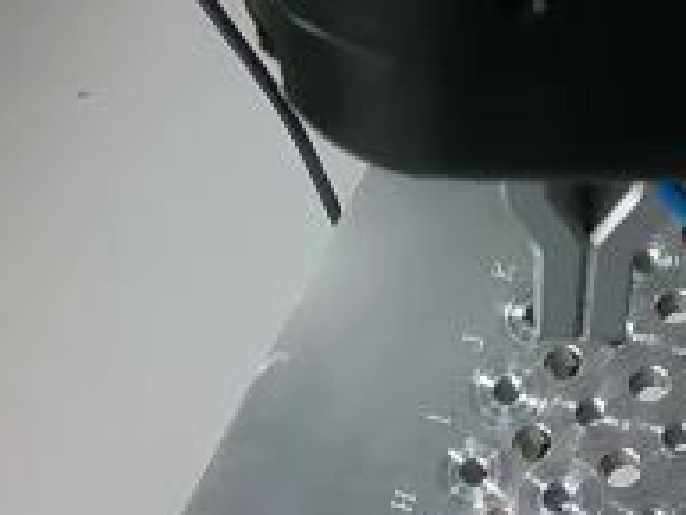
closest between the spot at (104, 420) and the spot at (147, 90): the spot at (104, 420)
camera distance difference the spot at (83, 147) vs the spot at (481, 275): 1.09 m
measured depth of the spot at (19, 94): 1.45 m
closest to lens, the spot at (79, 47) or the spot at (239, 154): the spot at (239, 154)
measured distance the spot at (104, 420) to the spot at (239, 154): 0.33 m
